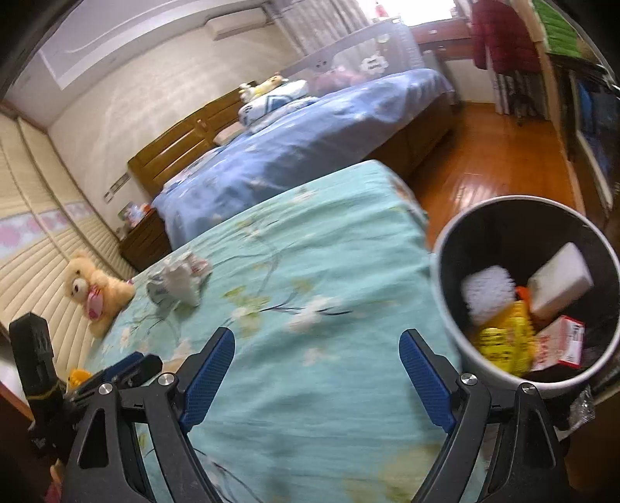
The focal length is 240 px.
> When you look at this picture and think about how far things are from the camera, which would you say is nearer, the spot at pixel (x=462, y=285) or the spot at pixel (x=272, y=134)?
spot at pixel (x=462, y=285)
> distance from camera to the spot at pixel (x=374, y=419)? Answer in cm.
11.2
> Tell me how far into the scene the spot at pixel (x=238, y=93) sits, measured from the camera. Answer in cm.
207.6
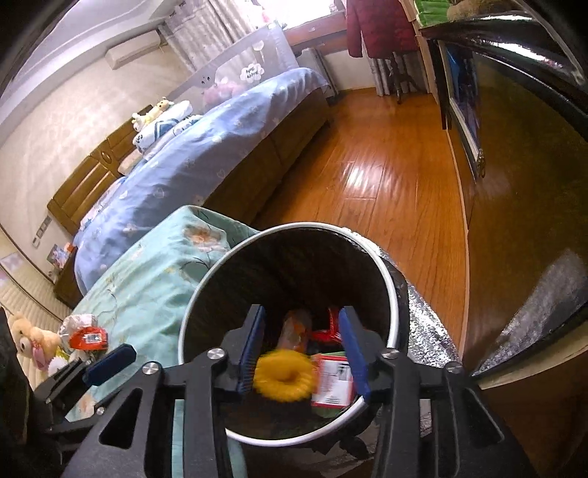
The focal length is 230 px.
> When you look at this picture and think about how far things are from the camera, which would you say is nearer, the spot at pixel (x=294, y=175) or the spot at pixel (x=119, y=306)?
spot at pixel (x=119, y=306)
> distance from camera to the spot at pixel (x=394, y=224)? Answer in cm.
75.7
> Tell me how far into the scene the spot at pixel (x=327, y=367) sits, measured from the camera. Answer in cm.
17.3
